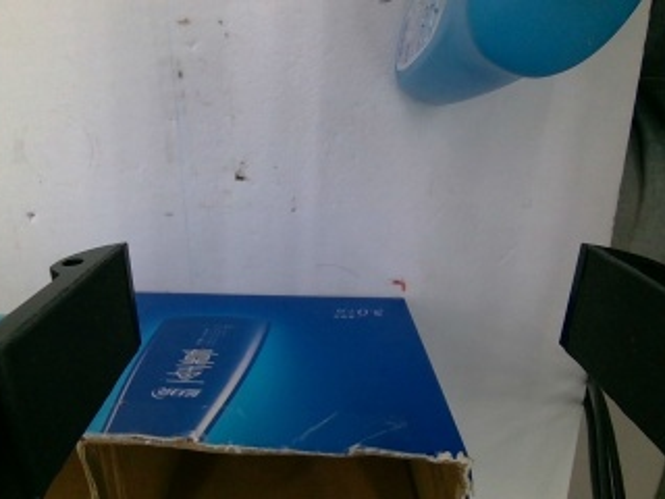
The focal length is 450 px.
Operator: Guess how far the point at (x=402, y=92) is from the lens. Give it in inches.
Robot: 11.6 inches.
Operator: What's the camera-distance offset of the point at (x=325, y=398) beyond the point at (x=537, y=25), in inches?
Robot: 2.8 inches.
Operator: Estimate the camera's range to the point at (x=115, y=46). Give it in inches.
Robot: 11.1 inches.
